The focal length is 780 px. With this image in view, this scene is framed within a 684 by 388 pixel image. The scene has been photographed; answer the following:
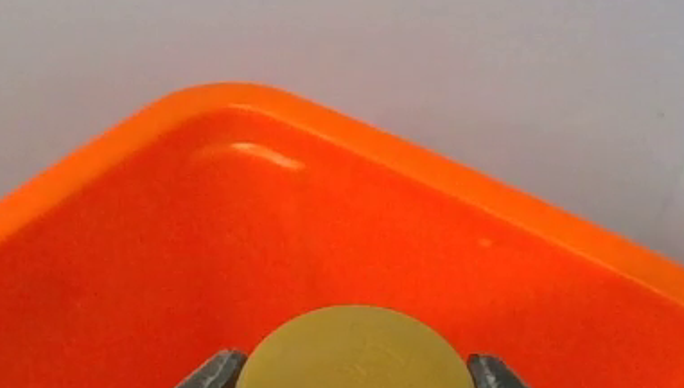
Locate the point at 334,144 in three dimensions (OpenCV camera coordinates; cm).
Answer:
(-0.2, -2.0, 33.2)

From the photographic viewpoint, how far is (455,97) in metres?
0.458

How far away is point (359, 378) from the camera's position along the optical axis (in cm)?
12.1

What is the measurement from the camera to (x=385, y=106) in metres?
0.451

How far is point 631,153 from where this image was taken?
0.519 m

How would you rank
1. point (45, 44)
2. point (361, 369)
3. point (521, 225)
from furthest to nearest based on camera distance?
1. point (45, 44)
2. point (521, 225)
3. point (361, 369)

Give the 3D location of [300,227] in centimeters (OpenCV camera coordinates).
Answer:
(-1.9, 1.6, 36.8)

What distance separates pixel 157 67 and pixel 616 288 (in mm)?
250

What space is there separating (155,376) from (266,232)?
0.295 ft

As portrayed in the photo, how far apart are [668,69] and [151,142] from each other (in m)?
0.322

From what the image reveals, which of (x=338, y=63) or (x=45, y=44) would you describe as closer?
(x=45, y=44)

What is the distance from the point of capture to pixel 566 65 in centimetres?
46.1

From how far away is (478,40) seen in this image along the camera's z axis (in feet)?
1.436

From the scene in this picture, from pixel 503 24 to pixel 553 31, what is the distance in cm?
3.2

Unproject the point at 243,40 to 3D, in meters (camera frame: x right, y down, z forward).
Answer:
(-0.049, -0.076, 0.406)

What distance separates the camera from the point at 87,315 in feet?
1.076

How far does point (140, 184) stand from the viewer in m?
0.331

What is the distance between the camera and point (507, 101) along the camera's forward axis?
0.468 meters

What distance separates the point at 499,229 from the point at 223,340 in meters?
0.184

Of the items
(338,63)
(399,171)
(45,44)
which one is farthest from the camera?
(338,63)

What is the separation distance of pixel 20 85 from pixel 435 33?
0.695 feet

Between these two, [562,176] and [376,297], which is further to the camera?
[562,176]

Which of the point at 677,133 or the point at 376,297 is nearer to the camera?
the point at 376,297
